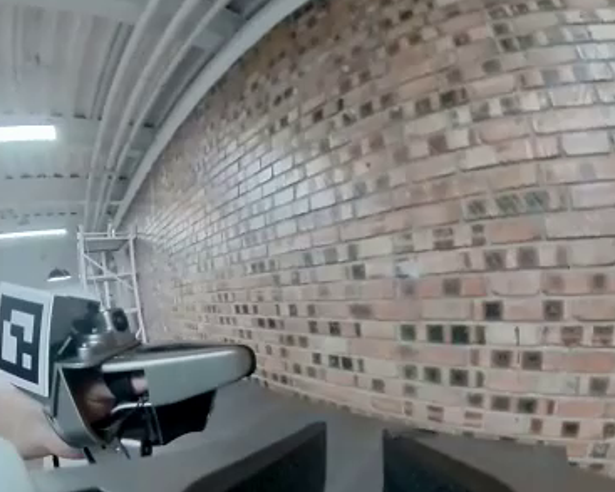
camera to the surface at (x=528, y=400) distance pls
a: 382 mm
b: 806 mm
a
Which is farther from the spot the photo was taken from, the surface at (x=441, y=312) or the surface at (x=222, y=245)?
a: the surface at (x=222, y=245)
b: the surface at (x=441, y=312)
a
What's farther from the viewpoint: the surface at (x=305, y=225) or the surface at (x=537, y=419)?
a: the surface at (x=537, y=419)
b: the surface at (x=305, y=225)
b
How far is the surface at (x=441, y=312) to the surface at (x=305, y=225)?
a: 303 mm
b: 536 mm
b
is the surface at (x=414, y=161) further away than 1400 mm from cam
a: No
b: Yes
a
